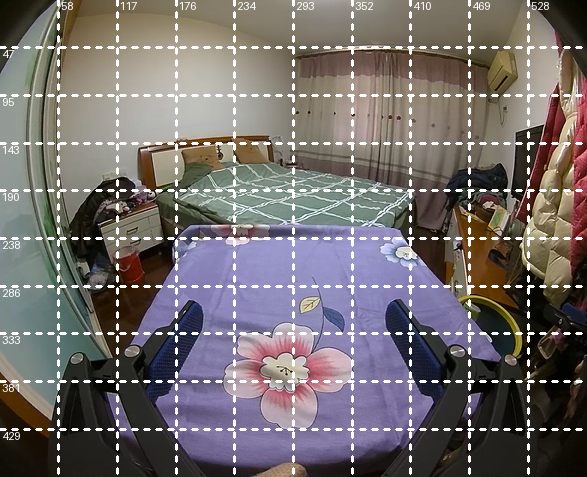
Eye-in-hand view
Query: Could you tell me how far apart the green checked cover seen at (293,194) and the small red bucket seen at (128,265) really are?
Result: 144.7 cm
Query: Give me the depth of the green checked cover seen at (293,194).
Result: 175.8 cm
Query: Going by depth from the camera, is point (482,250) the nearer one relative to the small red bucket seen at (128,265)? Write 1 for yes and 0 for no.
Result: 1
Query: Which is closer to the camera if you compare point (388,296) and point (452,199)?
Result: point (388,296)
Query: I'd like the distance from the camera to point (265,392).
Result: 23.4 cm
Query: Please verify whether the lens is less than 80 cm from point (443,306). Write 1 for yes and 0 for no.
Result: 1
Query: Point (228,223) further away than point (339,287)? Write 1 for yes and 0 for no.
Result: 1
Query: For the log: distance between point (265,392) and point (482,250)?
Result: 138.9 cm
